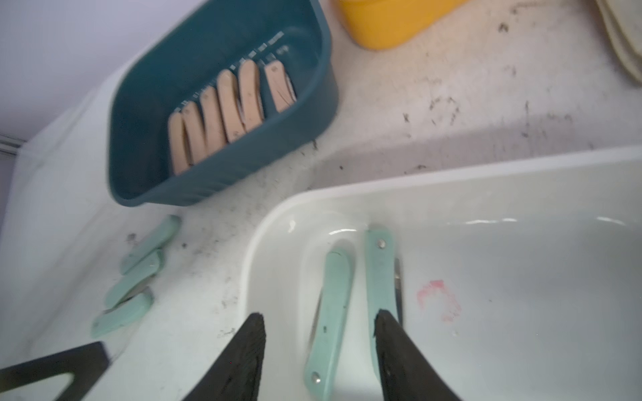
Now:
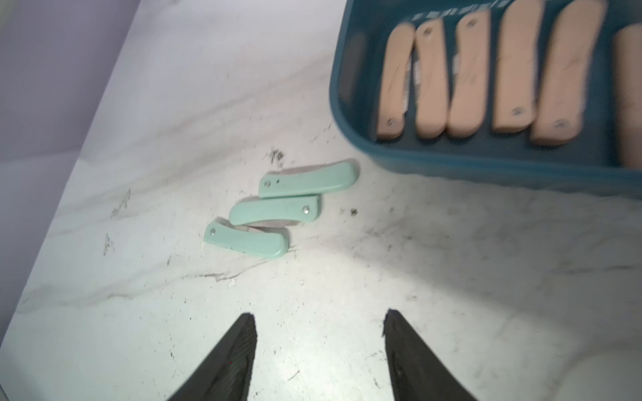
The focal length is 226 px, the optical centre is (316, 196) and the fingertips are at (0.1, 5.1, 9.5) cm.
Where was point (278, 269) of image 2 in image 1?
[150, 320]
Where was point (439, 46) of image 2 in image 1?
[194, 116]
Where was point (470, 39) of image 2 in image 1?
[207, 105]
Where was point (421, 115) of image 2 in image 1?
[194, 160]
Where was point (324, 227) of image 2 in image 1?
[170, 269]
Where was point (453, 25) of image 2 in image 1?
[199, 102]
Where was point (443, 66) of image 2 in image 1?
[198, 126]
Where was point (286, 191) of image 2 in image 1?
[137, 259]
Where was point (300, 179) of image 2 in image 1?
[143, 244]
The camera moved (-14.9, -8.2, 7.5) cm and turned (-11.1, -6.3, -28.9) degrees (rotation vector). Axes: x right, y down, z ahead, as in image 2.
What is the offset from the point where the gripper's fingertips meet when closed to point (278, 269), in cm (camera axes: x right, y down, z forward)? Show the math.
Same point in image 1: (150, 320)
Lens distortion: small
Corrected for the turn = (150, 320) rotated by (11.1, 6.3, 28.9) degrees = (168, 187)
Shift in x = 168 − 278 = -110 px
Pixels from centre = 168 − 316 = -148 px
Depth = (focal length × move right − pixels from centre × move ahead) / shift = (226 × (-14.9) − (-148) × 7.5) / (-110) = (-3367.4 − (-1110)) / (-110) = -2257.4 / (-110) = 20.5 cm
Right of the camera ≈ -3.5 cm
Down from the camera ≈ 6.1 cm
Offset = (right, down, depth) − fingertips = (-3.5, 6.1, 20.5) − (0.1, 5.1, 9.5) = (-3.6, 1.0, 11.0) cm
Would closing now pinch that exact spot? no
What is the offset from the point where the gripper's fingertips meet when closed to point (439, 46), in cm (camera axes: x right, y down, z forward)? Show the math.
Same point in image 1: (194, 116)
Lens distortion: small
Corrected for the turn = (194, 116) rotated by (11.1, 6.3, 28.9) degrees = (279, 20)
Shift in x = 279 − 439 = -160 px
Pixels from centre = 279 − 316 = -37 px
Depth = (focal length × move right − pixels from centre × move ahead) / shift = (226 × (-14.9) − (-37) × 7.5) / (-160) = (-3367.4 − (-277.5)) / (-160) = -3089.9 / (-160) = 19.3 cm
Right of the camera ≈ 10.6 cm
Down from the camera ≈ -12.0 cm
Offset = (right, down, depth) − fingertips = (10.6, -12.0, 19.3) − (0.1, 5.1, 9.5) = (10.5, -17.1, 9.8) cm
Would closing now pinch that exact spot? no
